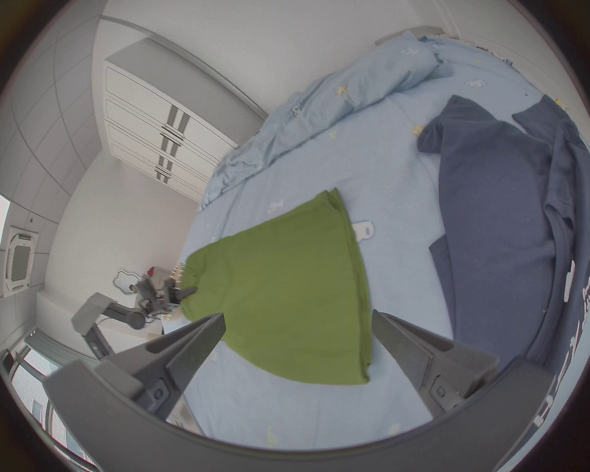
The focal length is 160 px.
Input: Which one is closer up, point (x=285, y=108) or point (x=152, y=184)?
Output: point (x=285, y=108)
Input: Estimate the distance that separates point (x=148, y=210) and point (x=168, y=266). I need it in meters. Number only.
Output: 1.23
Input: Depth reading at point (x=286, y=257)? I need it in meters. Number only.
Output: 0.27
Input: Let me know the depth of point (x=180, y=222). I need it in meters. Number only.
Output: 2.42
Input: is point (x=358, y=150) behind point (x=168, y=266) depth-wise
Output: no
